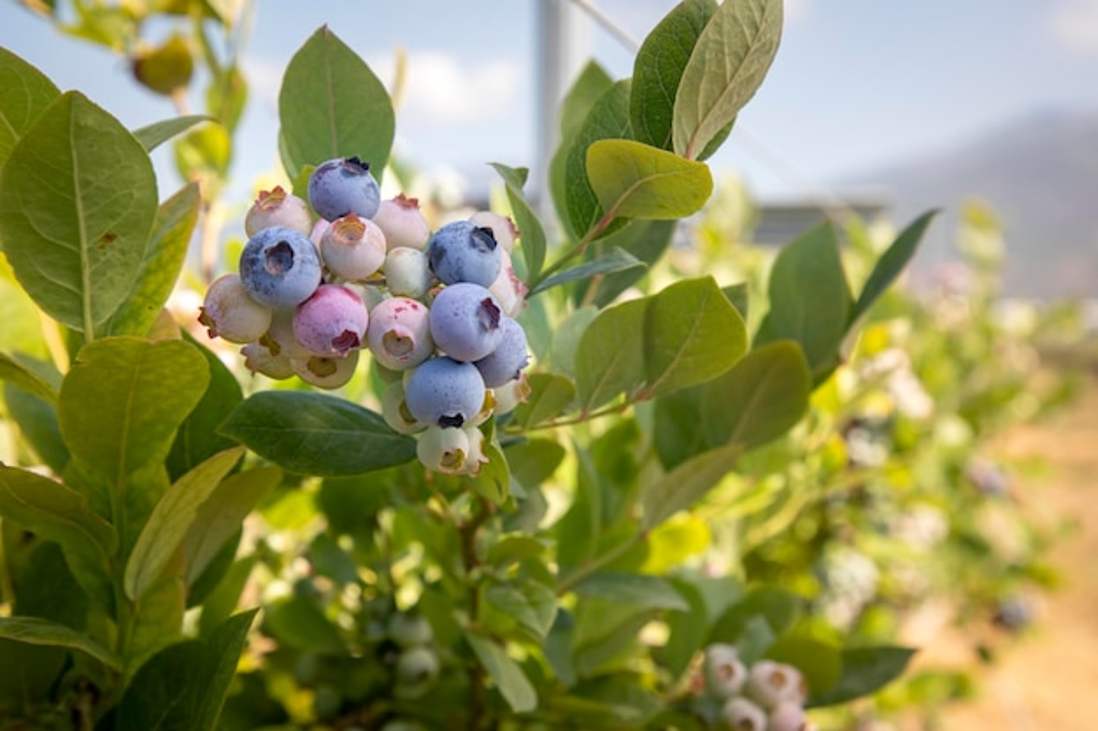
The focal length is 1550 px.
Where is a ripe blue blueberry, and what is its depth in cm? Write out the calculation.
Pixel: (279, 267)
Opposite edges: (260, 230), (299, 304)
Size in pixels = √((299 − 260)² + (304 − 230)²) = 84 px
Physical size ≈ 1.6 cm
Distance = focal length × physical size ÷ size in pixels = 1550 × 1.6 ÷ 84 = 29.5 cm
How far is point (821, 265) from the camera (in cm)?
48.8
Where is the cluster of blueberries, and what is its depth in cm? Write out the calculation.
Pixel: (381, 305)
Opposite edges: (244, 228), (525, 386)
Size in pixels = √((525 − 244)² + (386 − 228)²) = 322 px
Physical size ≈ 6.5 cm
Distance = focal length × physical size ÷ size in pixels = 1550 × 6.5 ÷ 322 = 31.3 cm
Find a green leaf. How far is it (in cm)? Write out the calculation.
Pixel: (316, 433)
Opposite edges: (228, 418), (414, 453)
Size in pixels = √((414 − 228)² + (453 − 418)²) = 189 px
Physical size ≈ 4.4 cm
Distance = focal length × physical size ÷ size in pixels = 1550 × 4.4 ÷ 189 = 36.1 cm
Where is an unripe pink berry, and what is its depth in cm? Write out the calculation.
Pixel: (330, 321)
Opposite edges: (295, 337), (365, 305)
Size in pixels = √((365 − 295)² + (337 − 305)²) = 77 px
Physical size ≈ 1.5 cm
Distance = focal length × physical size ÷ size in pixels = 1550 × 1.5 ÷ 77 = 30.2 cm
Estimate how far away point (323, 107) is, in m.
0.38
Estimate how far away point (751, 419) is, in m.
0.47
